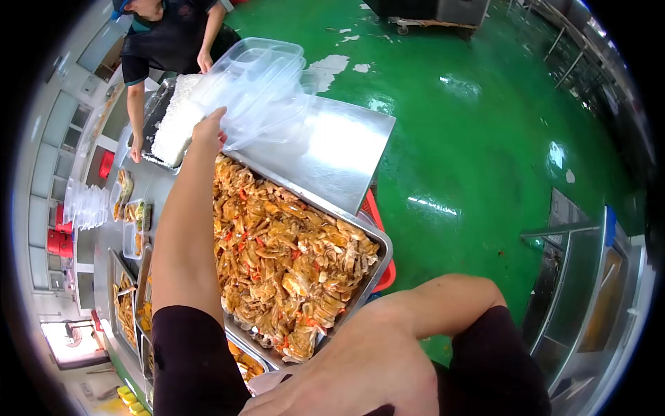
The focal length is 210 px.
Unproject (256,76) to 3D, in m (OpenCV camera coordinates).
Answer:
(-0.190, -0.326, 0.389)

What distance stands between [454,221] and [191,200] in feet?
4.52

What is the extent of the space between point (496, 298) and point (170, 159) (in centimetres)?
88.4

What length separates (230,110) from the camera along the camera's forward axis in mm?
391

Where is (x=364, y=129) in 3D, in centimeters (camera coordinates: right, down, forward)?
(6.4, -20.7, 47.3)

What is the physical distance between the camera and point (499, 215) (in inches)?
46.06

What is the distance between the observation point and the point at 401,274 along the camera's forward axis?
4.350 feet

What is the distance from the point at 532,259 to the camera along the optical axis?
1114 millimetres

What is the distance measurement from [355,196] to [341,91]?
1.39 meters

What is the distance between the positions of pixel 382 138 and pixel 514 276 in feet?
5.05

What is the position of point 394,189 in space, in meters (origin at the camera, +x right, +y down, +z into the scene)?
(0.363, -0.181, 1.342)

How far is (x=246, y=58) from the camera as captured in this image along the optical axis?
15.74 inches

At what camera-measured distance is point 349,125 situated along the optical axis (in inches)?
18.94

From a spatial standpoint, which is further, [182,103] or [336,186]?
[182,103]

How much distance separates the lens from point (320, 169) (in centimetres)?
47.5

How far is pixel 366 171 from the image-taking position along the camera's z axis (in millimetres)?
454

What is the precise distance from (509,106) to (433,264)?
1.76m

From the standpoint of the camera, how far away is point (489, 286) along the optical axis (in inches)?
7.92

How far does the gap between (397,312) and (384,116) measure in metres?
0.47
